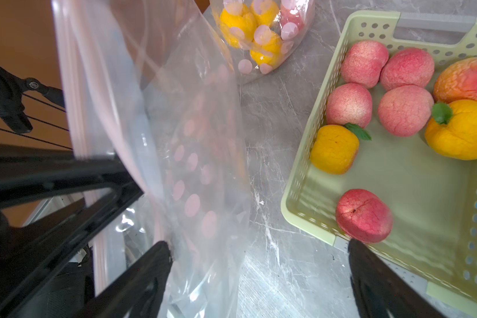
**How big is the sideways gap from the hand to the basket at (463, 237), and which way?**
Right by 24.2 centimetres.

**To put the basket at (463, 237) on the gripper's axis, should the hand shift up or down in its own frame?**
Down.

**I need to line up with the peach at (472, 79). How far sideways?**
Right by 25.3 centimetres.

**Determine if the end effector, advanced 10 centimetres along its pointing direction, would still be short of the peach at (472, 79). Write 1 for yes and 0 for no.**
1

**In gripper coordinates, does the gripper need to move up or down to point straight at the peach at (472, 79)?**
Up.

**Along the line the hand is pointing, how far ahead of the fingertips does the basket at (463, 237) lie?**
9.8 centimetres.

